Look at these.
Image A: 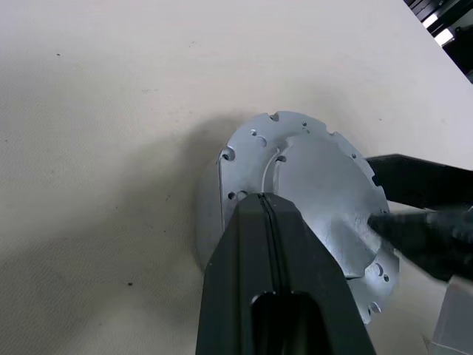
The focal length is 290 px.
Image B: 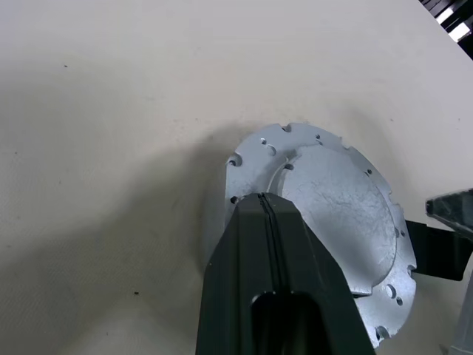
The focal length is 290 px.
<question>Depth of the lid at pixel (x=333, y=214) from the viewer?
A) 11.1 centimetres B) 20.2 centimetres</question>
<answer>A</answer>
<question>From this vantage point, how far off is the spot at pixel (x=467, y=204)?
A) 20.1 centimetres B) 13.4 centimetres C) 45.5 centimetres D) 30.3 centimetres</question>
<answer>B</answer>
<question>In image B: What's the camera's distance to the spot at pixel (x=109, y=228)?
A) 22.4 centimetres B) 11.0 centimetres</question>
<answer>B</answer>
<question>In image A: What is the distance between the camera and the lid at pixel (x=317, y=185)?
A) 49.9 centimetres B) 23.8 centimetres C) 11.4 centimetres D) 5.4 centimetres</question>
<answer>C</answer>
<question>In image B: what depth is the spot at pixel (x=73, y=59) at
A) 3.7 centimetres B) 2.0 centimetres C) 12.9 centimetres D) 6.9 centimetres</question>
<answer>C</answer>
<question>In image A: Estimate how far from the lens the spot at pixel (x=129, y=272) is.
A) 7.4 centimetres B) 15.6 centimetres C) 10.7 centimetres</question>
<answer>C</answer>
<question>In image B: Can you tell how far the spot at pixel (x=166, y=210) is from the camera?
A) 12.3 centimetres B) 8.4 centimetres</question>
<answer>A</answer>
